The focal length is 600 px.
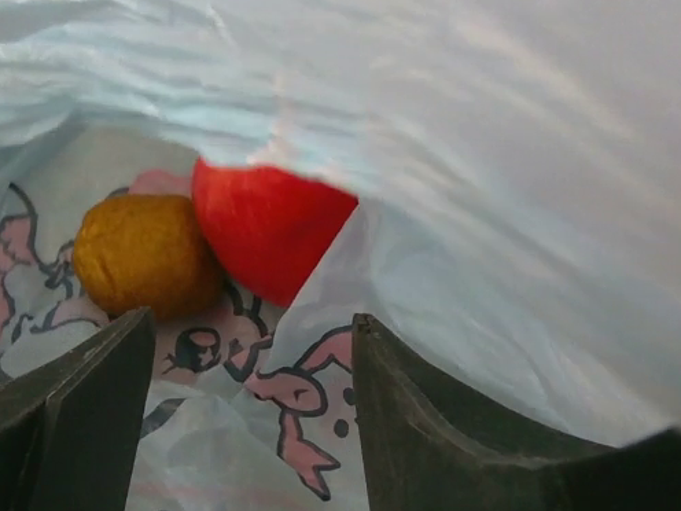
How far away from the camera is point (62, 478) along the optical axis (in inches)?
3.29

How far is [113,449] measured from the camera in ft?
0.361

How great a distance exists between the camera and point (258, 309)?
0.252 metres

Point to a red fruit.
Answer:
(269, 228)

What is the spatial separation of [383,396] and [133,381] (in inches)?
2.22

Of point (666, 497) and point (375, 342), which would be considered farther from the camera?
point (375, 342)

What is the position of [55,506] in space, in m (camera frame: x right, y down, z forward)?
(-0.041, 0.036, 0.081)

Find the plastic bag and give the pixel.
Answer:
(530, 131)

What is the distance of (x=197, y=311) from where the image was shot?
247mm

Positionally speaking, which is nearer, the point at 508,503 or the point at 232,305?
the point at 508,503

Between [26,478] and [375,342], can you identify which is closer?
[26,478]

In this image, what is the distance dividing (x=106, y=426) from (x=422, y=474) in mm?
59

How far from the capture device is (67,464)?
8.6cm

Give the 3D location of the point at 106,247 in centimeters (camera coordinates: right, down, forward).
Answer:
(-9.0, -0.3, 22.0)

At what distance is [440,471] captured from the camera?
73mm

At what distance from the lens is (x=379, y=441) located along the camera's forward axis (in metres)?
0.112

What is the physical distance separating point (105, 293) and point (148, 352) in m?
0.100

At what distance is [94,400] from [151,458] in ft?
0.474

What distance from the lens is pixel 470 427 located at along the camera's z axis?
0.080 m

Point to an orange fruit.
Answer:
(147, 258)
